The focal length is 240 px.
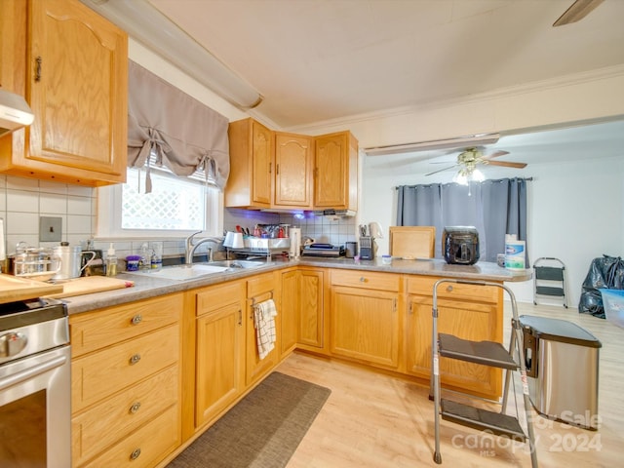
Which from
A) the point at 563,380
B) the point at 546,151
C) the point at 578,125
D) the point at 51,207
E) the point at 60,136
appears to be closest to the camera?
the point at 60,136

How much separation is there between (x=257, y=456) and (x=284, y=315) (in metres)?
0.93

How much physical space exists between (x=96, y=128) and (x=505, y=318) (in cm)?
440

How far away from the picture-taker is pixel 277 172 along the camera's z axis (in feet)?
7.92

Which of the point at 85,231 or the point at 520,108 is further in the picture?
the point at 520,108

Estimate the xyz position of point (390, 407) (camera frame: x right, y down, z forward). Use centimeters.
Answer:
(52, 115, 163)

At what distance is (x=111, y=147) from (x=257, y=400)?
68.6 inches

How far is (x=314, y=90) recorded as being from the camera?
2.21 metres

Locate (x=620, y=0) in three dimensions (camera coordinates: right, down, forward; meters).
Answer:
(1.67, -1.26, 1.32)

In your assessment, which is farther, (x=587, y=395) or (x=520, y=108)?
(x=520, y=108)

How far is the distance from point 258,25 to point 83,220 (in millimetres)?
1564

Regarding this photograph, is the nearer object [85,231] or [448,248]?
[85,231]

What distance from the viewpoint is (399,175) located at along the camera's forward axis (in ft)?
16.1

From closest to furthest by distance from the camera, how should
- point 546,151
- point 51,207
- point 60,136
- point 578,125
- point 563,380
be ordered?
1. point 60,136
2. point 51,207
3. point 563,380
4. point 578,125
5. point 546,151

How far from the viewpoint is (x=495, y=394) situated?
1.64 meters

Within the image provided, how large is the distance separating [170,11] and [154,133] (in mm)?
695

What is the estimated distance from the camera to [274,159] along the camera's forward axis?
7.89 ft

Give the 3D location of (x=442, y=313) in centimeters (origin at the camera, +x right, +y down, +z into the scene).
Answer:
(92, 56, 173)

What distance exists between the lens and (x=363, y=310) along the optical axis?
2002 mm

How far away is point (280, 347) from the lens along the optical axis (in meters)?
2.02

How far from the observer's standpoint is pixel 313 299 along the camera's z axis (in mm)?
2180

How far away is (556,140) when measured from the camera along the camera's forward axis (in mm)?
2945

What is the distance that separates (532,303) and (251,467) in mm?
4951
